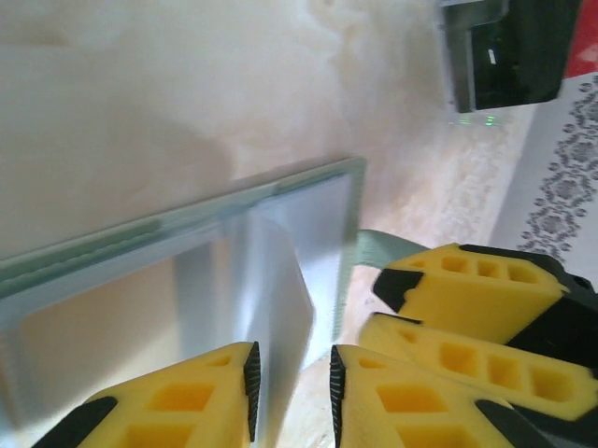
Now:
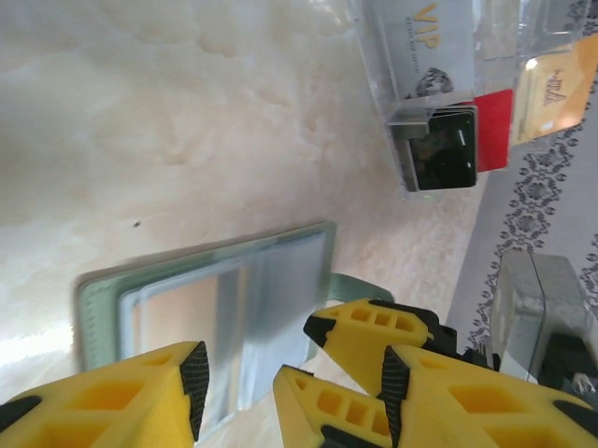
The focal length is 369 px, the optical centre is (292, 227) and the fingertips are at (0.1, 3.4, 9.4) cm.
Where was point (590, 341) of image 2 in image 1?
out of view
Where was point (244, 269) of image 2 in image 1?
[221, 240]
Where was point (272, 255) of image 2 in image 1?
[267, 210]
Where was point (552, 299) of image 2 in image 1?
out of view
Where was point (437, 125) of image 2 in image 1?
[518, 1]
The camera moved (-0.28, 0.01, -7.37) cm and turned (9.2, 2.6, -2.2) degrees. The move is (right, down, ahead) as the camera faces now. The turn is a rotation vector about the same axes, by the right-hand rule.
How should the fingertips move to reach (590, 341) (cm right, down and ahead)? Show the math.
Match in image 1: out of view, so can't triangulate
Estimated depth ≈ 11.0 cm
Right of the camera ≈ 9.0 cm
Down from the camera ≈ 3.5 cm
Offset = (right, down, depth) − fingertips = (9.0, 3.5, 11.0) − (0.1, 3.4, 9.4) = (8.9, 0.1, 1.6) cm
Is that point where the fingertips would close? no
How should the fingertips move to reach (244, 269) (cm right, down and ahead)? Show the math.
Match in image 1: (221, 240)
Lens distortion: small
Corrected for the turn = (221, 240) rotated by (-9.2, -2.6, 2.2) degrees = (200, 297)
Shift in x = 200 − 244 = -44 px
Pixels from centre = 200 − 292 = -92 px
Depth = (focal length × move right − pixels from centre × move ahead) ÷ shift = (369 × (-0.28) − (-92) × (-7.37)) ÷ (-44) = (-103.32 − 678.04) ÷ (-44) = -781.36 ÷ (-44) = 17.8 cm
Right of the camera = (x − centre x) × depth ÷ focal length = (244 − 292) × 17.8 ÷ 369 = -2.3 cm
Down from the camera = (y − centre y) × depth ÷ focal length = (269 − 227) × 17.8 ÷ 369 = 2.0 cm
Offset = (right, down, depth) − fingertips = (-2.3, 2.0, 17.8) − (0.1, 3.4, 9.4) = (-2.4, -1.4, 8.4) cm
Is that point where the fingertips would close? no
